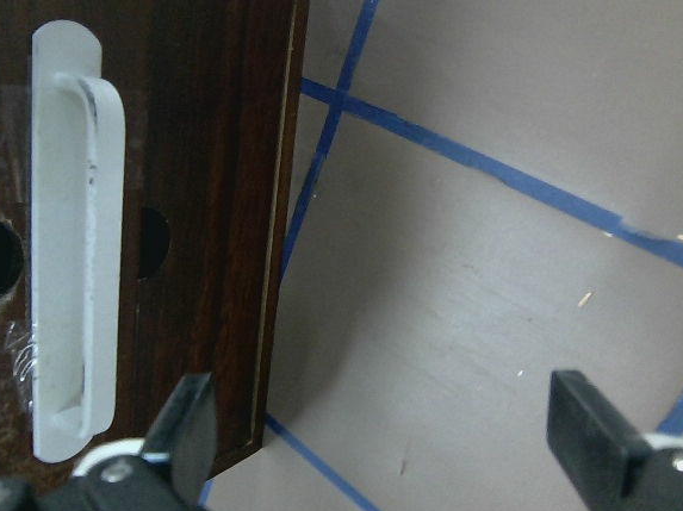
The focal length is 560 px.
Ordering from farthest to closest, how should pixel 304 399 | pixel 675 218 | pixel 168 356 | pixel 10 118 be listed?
1. pixel 304 399
2. pixel 168 356
3. pixel 675 218
4. pixel 10 118

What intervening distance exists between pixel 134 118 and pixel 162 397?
6.22 inches

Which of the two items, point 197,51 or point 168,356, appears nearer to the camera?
point 197,51

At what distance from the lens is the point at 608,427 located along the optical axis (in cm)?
11.5

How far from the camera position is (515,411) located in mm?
303

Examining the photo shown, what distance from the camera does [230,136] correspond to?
316 mm

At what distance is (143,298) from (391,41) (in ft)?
0.652

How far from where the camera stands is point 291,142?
1.174ft

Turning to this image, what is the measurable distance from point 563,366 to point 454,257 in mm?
79

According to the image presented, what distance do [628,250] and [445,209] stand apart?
9.5 centimetres

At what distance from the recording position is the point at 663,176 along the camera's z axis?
0.251m

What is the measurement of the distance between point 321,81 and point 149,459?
0.280 m

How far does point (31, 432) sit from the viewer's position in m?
0.257

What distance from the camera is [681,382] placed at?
256 mm

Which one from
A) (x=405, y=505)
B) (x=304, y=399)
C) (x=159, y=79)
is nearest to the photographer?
(x=159, y=79)

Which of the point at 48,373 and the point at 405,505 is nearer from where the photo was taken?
the point at 48,373

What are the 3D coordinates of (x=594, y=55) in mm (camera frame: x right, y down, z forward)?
(119, -94, 260)

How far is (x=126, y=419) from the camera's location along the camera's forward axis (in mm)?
304

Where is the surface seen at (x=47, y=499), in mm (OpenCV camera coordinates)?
(-53, 44, 100)

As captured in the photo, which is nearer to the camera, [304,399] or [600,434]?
[600,434]

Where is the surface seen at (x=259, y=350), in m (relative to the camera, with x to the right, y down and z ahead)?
(-0.056, 0.065, 0.381)

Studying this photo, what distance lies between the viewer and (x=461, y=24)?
11.58 inches

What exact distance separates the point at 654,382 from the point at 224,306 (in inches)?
9.27
